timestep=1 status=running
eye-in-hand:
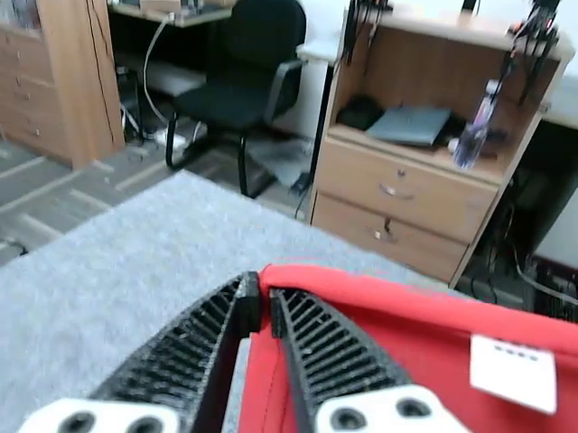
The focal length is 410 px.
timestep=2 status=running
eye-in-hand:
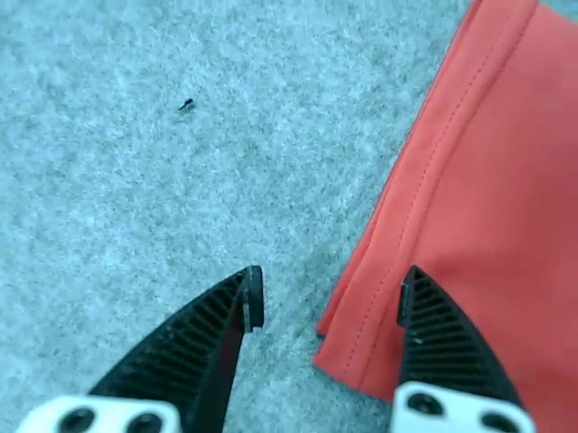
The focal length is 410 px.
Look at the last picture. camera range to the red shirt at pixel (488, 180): 0.15 meters.
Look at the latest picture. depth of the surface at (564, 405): 0.15 meters.
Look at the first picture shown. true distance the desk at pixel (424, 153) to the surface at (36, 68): 1.60 meters.
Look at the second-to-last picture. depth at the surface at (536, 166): 1.32 meters.
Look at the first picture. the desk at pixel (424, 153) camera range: 1.18 meters.
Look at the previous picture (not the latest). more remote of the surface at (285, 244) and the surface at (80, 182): The surface at (80, 182).
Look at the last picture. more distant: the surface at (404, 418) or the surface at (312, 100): The surface at (312, 100).
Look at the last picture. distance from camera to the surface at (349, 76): 0.16 meters.
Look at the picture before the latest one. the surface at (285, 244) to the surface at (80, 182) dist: 1.53 meters.
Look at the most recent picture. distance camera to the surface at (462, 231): 0.15 meters.
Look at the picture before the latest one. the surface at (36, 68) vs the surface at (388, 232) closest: The surface at (388, 232).
